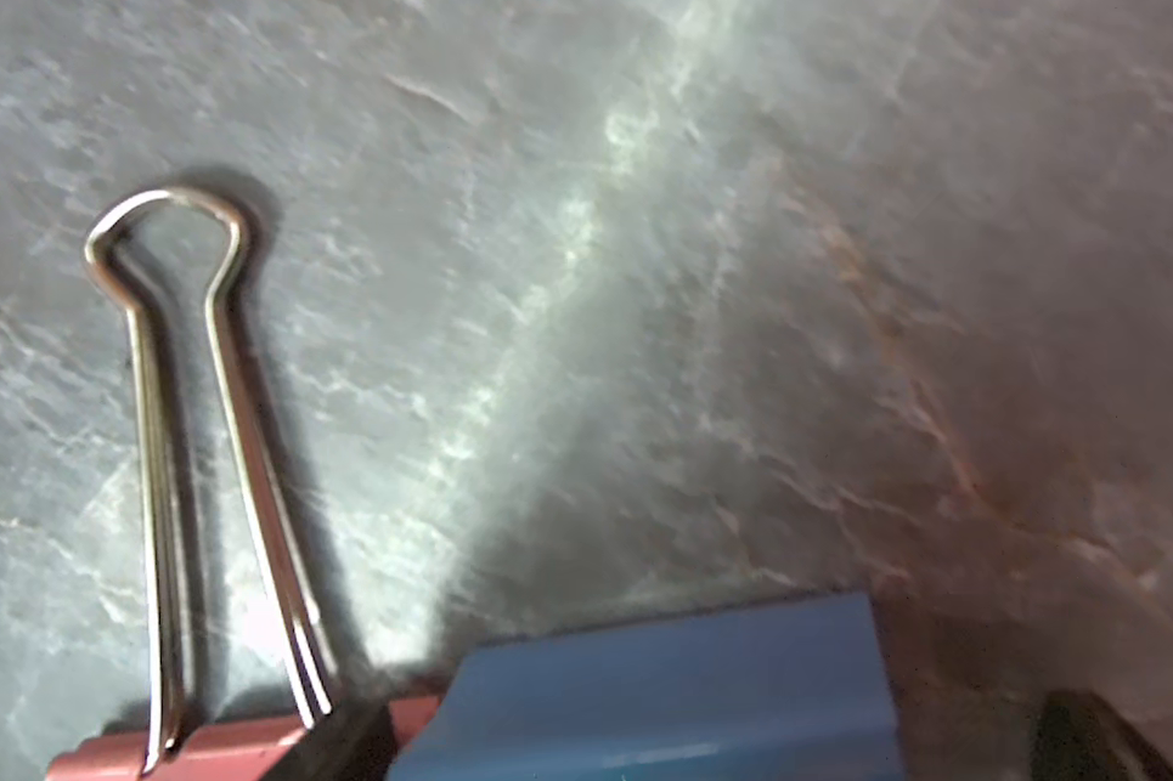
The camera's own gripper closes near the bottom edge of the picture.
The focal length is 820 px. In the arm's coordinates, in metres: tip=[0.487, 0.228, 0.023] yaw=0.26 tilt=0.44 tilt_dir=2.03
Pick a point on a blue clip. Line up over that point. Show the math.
Blue clip: pixel (665, 777)
Spot straight below the gripper: (708, 754)
Error right in the picture ≈ -0.004 m
Error up in the picture ≈ 0.006 m, ignoring height (the point only appears below the landing spot because of the viewpoint)
Picture right, in the arm's axes = (cos(yaw), sin(yaw)) = (cos(0.26), sin(0.26)) = (0.966, 0.257)
Picture up, in the arm's axes = (-sin(yaw), cos(yaw)) = (-0.257, 0.966)
Move = error right × picture right + error up × picture up = -0.004 × (0.966, 0.257) + 0.006 × (-0.257, 0.966) = (-0.005, 0.005) m
New position = tip + move = (0.487, 0.228) + (-0.005, 0.005) = (0.482, 0.233) m
Length of the move = √((-0.005)² + 0.005²) = 0.007 m
Lined up to begin with (within 0.02 m)? 0.007 < 0.02, so yes
